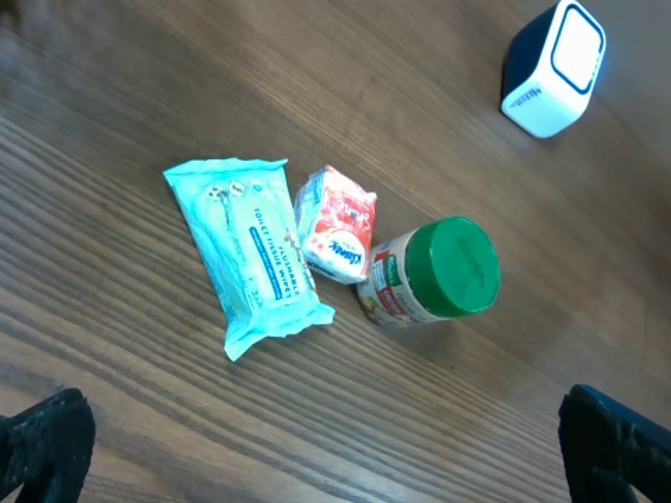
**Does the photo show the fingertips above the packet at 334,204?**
No.

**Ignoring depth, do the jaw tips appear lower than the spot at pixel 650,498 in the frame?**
No.

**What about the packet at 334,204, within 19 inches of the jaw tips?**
Yes.

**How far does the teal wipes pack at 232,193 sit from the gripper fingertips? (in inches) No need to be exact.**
8 inches.

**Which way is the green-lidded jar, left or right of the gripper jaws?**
Right.

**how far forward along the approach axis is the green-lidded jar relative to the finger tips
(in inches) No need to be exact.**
7 inches.

